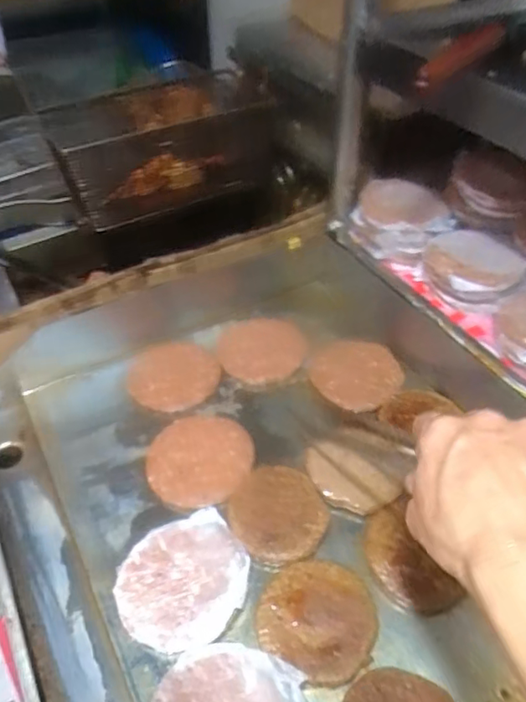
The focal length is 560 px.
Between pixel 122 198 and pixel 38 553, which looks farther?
pixel 122 198

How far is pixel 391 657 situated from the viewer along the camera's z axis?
1.429ft

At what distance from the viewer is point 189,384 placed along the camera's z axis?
0.620m

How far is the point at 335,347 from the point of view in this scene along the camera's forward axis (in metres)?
0.644

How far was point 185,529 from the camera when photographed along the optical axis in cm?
49.4

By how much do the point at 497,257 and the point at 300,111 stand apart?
420 mm

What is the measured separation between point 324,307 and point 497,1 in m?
0.375

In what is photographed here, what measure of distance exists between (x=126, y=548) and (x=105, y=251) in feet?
1.844

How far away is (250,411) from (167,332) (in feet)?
0.470

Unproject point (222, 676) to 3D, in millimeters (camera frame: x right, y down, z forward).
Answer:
(-30, 242, 416)

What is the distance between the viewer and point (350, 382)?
2.024ft

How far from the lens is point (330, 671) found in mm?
413

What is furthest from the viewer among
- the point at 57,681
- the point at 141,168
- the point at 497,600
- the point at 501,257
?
the point at 141,168

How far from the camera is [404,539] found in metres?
0.482

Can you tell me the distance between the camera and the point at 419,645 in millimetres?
441

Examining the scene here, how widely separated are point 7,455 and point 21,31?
3.563 ft

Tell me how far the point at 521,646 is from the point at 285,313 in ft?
1.791

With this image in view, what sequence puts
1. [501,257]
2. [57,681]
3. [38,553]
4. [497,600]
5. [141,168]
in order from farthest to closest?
[141,168], [501,257], [38,553], [57,681], [497,600]

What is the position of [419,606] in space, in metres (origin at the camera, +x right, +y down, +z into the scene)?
(0.127, 0.209, 0.455)

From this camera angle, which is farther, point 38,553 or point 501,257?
point 501,257

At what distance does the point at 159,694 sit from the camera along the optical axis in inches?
16.06

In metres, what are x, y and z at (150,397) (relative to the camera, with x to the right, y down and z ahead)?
(-0.123, 0.051, 0.610)
